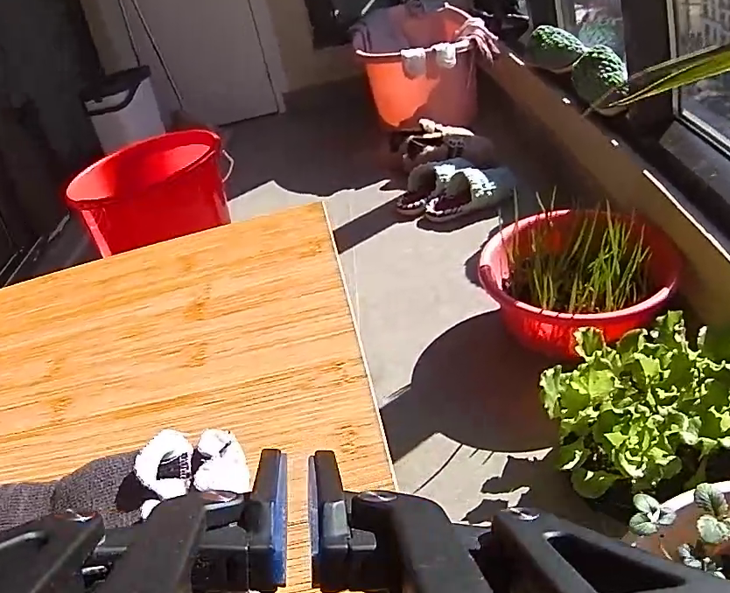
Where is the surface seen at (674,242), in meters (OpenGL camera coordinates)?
(0.523, 0.091, -1.014)

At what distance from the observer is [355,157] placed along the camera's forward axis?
1962 millimetres

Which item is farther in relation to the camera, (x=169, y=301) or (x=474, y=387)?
(x=474, y=387)

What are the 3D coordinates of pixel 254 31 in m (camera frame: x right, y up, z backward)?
(-0.406, 1.018, -2.343)

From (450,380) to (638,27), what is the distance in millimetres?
759

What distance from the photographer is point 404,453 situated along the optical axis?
37.76 inches

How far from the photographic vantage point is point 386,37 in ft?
6.976

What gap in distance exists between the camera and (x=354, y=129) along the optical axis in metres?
2.165

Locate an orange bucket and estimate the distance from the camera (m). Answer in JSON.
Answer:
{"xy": [423, 84], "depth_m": 1.874}

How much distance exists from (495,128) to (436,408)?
1064mm

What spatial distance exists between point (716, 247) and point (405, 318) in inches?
23.23

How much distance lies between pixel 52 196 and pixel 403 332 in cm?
129.3

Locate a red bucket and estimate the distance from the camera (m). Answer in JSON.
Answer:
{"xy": [152, 193], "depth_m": 1.196}

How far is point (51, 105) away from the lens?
196.6cm

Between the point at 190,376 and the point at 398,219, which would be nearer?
the point at 190,376

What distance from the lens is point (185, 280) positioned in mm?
401

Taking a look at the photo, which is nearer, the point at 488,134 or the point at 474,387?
the point at 474,387

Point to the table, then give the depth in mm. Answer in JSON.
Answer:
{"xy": [113, 329], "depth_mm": 368}

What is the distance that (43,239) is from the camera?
5.878ft

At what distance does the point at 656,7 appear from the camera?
3.436 ft
